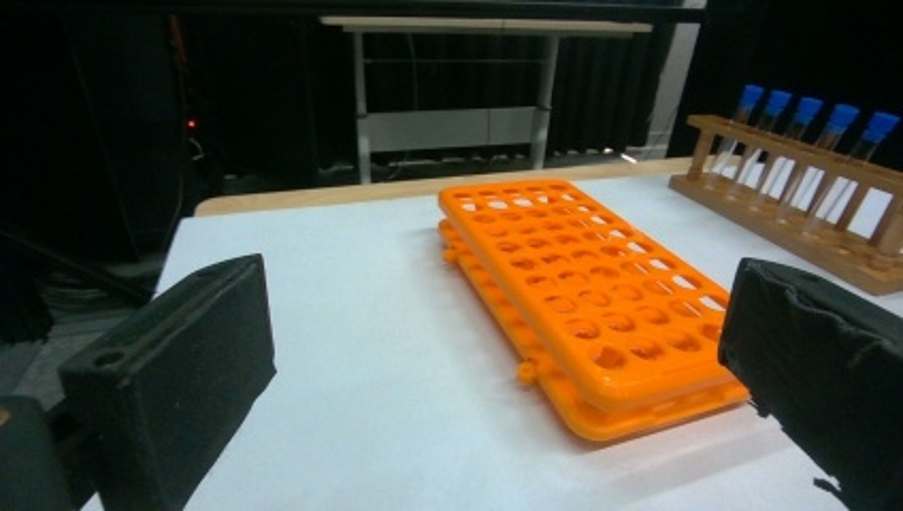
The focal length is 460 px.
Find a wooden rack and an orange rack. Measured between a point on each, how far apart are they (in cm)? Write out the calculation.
Wooden rack: at (861, 258), depth ~ 38.9 cm
Orange rack: at (605, 311), depth ~ 25.3 cm
Offset in the image plane ~ 26.5 cm
Depth offset = 38.9 - 25.3 = 13.6 cm
Total distance = sqrt(offset in the image plane**2 + depth offset**2) = sqrt(26.5**2 + 13.6**2) = 29.8 cm
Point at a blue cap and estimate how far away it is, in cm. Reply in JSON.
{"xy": [844, 111], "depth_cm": 38.8}
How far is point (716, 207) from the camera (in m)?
0.495
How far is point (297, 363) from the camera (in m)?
0.278
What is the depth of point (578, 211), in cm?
36.7
